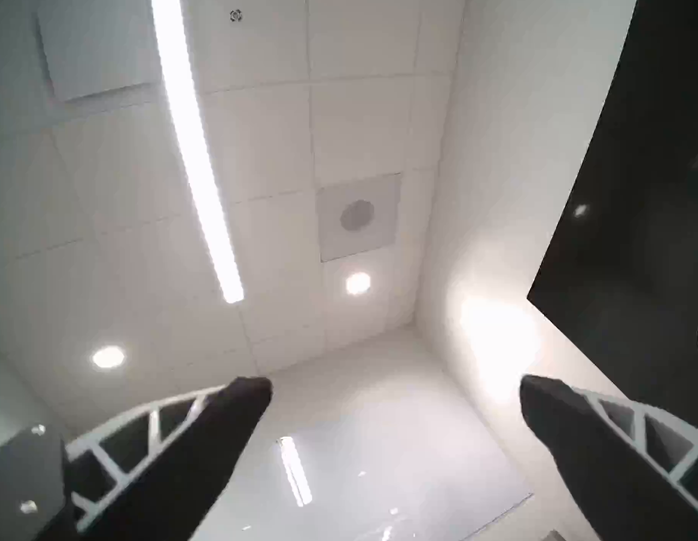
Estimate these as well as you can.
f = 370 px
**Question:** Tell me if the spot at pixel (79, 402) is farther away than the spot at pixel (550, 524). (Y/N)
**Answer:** Y.

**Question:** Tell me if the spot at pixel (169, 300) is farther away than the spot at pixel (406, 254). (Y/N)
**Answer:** N.

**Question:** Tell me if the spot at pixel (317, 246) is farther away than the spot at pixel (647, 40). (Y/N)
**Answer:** Y.

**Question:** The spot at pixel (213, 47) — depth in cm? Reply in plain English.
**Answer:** The camera's distance to the spot at pixel (213, 47) comes out to 162 cm.

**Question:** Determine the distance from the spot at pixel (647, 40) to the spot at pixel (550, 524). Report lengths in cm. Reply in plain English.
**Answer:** The spot at pixel (647, 40) and the spot at pixel (550, 524) sit about 285 cm from each other.

